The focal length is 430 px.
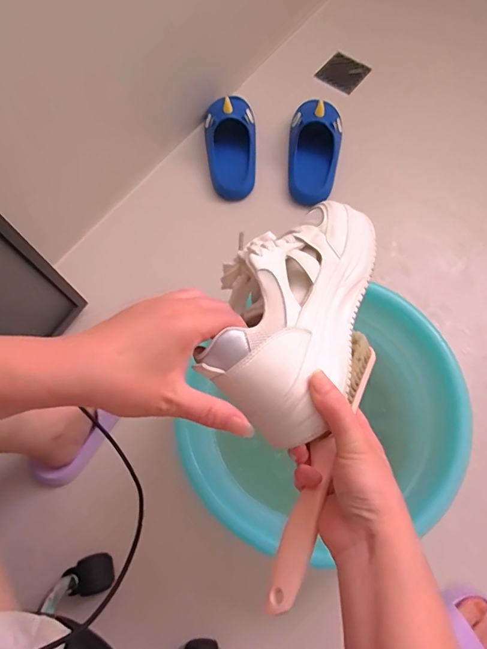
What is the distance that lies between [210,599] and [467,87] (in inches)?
44.35

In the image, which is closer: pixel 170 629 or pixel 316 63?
pixel 170 629

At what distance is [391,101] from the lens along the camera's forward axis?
37.30 inches

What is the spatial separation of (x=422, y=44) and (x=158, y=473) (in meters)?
1.088

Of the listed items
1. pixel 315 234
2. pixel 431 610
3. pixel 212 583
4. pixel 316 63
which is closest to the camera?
pixel 431 610

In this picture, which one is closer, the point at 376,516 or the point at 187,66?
the point at 376,516

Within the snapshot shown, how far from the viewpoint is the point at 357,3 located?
1.019 m

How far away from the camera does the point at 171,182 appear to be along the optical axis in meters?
0.856

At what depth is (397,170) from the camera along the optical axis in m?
0.872

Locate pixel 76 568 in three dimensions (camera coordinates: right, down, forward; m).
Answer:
(-0.233, 0.342, 0.597)

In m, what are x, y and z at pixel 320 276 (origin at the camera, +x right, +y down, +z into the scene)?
(0.065, -0.040, 0.360)

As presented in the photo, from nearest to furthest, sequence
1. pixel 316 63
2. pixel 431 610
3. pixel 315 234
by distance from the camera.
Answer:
1. pixel 431 610
2. pixel 315 234
3. pixel 316 63

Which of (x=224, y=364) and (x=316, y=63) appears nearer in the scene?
(x=224, y=364)

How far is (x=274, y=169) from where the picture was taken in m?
0.885

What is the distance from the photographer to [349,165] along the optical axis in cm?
86.5

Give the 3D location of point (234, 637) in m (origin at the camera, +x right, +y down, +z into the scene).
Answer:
(-0.012, 0.426, 0.581)

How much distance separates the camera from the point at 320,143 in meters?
0.820

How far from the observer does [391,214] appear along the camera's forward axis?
2.691ft

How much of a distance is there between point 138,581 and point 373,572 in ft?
1.606

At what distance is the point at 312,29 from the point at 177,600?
1.188m

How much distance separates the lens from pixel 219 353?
0.296 metres

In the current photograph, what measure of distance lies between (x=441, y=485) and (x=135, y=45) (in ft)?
2.531

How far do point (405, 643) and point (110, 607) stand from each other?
1.710 feet
